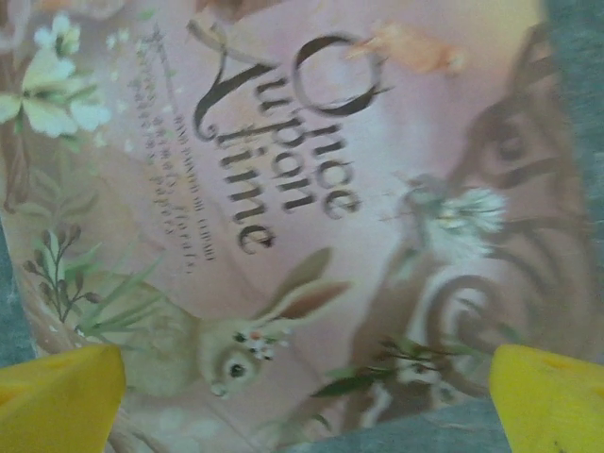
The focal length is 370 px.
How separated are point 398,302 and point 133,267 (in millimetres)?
82

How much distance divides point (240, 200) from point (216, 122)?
2.5 cm

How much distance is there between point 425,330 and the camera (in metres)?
0.12

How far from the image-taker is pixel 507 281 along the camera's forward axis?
0.384 feet

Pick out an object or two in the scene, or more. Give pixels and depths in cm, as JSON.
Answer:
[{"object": "pink floral box", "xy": [311, 189], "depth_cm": 11.4}]

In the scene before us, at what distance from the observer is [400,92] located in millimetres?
115

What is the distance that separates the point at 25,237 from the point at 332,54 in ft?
0.36

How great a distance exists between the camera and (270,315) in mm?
113

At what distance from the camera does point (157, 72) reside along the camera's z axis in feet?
0.37

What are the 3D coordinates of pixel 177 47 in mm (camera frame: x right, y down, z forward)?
(-40, -54, 113)

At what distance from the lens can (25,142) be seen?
4.36 inches

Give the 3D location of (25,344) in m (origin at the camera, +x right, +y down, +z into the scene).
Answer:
(-0.148, 0.064, 0.192)

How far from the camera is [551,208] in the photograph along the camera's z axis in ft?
0.39

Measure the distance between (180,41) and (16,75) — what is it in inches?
1.99

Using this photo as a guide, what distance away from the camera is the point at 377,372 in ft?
0.38
